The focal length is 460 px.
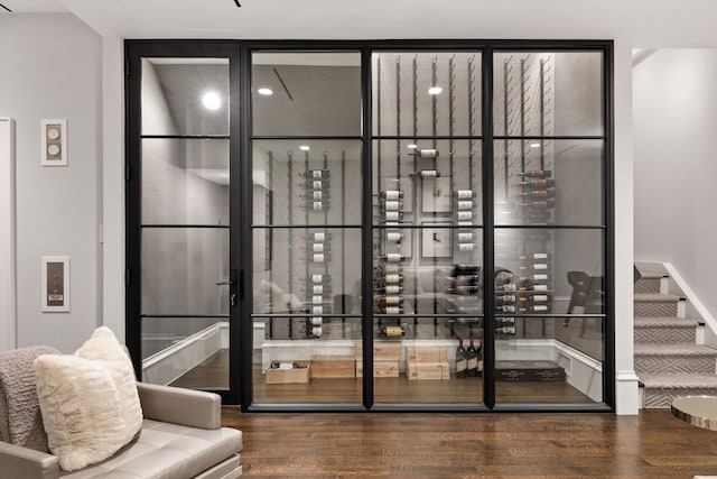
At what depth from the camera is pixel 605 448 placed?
2.81 meters

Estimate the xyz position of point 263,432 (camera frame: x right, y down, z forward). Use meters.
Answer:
(-0.62, 1.27, 3.05)

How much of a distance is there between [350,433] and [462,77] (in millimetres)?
2617

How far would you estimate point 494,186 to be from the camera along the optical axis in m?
3.41

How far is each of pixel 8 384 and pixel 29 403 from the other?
0.36 feet

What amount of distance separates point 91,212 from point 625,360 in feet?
13.3

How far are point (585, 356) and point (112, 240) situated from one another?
3.56 metres

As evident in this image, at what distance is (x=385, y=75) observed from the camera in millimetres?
3420

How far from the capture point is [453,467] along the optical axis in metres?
2.56

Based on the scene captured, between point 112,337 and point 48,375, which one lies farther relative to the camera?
point 112,337

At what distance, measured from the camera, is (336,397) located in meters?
3.45

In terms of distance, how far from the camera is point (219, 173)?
3.43m

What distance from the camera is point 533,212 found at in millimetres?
3424

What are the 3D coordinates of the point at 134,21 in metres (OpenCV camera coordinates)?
(-1.51, -1.47, 3.14)

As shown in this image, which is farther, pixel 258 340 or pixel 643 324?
pixel 643 324

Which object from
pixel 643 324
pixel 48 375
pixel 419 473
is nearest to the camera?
pixel 48 375

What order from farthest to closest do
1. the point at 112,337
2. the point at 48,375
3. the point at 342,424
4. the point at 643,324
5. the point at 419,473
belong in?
the point at 643,324
the point at 342,424
the point at 419,473
the point at 112,337
the point at 48,375

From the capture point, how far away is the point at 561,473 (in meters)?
2.50

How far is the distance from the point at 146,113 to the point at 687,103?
15.8 ft

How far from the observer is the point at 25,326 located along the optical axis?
3.42 metres

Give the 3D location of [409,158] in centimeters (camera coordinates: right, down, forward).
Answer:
(37, -59, 341)

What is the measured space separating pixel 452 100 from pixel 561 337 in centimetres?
193

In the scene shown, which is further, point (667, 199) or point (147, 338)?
point (667, 199)
